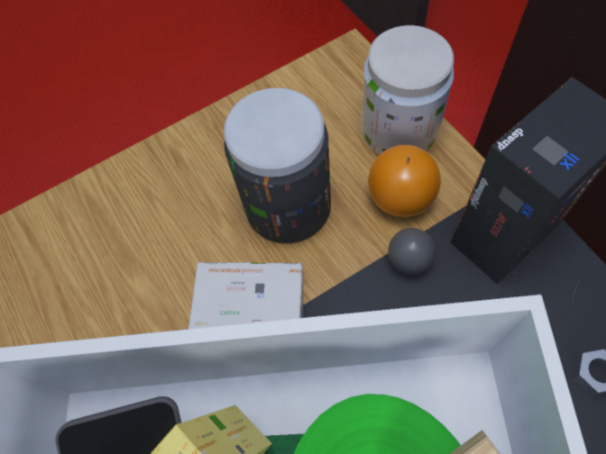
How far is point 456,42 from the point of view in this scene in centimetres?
169.8

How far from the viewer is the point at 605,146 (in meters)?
0.361

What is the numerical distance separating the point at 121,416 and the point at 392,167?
0.972 ft

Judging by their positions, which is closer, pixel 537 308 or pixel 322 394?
pixel 537 308

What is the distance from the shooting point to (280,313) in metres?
0.459

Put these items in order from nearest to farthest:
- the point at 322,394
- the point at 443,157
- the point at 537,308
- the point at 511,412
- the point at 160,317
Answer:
the point at 537,308 → the point at 511,412 → the point at 322,394 → the point at 160,317 → the point at 443,157

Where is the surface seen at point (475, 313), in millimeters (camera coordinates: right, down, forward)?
(116, 58, 356)

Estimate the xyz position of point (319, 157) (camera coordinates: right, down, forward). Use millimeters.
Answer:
(13, -55, 427)

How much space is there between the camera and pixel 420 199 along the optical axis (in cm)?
48.3

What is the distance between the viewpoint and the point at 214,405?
45.5 cm

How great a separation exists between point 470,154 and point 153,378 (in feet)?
1.228

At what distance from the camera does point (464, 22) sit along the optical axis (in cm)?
173.4

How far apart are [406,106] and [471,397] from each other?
0.256 meters

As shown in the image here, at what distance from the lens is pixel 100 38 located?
70.91 inches

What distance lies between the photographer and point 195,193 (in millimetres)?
556

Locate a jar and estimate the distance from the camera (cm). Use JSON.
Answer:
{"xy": [406, 88], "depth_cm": 46.1}

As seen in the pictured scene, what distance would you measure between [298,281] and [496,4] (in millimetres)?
1647

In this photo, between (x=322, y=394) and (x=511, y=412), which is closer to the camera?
(x=511, y=412)

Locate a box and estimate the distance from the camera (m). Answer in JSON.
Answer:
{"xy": [538, 176], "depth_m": 0.354}
